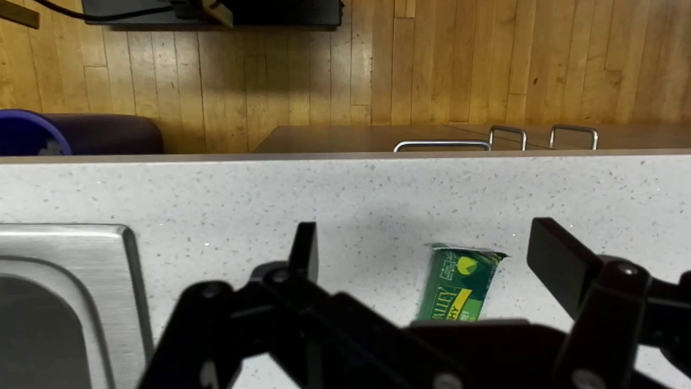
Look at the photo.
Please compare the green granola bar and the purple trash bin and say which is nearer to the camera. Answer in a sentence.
In the comparison between the green granola bar and the purple trash bin, the closer to the camera is the green granola bar.
